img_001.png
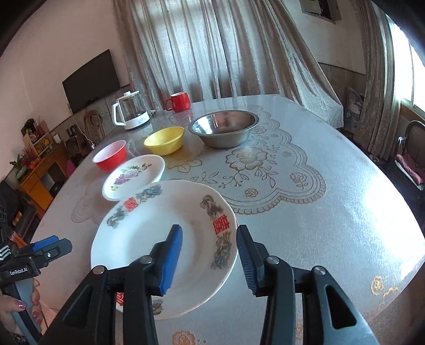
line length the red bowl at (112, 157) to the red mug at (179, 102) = 47.1 centimetres
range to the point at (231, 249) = 15.5 centimetres
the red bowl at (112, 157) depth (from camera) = 37.4 centimetres
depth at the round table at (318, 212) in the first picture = 20.7 centimetres
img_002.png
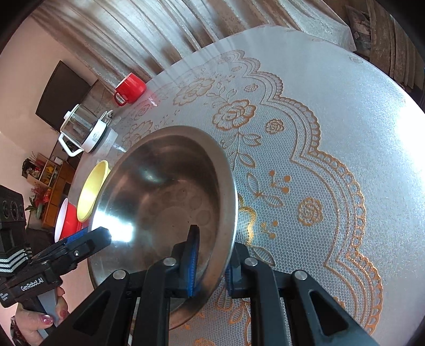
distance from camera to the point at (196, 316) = 9.9 centimetres
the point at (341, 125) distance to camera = 12.0 centimetres
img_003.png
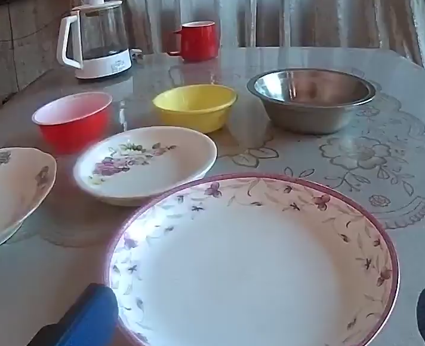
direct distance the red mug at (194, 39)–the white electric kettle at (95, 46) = 22.9 centimetres
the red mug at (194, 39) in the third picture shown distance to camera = 82.5 centimetres
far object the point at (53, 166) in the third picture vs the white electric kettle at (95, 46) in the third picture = the white electric kettle at (95, 46) in the third picture
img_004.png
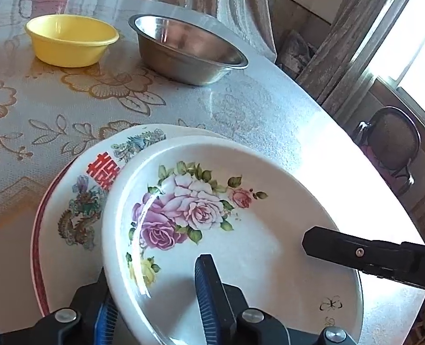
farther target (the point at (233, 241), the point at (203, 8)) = the point at (203, 8)
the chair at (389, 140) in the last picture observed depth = 186.1 centimetres
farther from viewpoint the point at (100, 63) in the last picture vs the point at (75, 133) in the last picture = the point at (100, 63) in the last picture
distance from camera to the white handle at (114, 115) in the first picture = 59.4 centimetres
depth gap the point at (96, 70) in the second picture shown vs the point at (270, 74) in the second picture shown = 94.7 centimetres
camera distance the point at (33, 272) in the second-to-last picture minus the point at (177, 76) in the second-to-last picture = -47.2 centimetres
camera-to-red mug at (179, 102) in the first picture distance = 70.1 centimetres
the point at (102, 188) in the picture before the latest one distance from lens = 37.2 centimetres
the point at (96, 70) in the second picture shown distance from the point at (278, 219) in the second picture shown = 198.3 centimetres
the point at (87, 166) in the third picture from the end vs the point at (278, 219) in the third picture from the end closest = the point at (278, 219) in the third picture from the end
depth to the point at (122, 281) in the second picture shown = 5.6 centimetres
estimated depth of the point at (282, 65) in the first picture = 124.4 centimetres
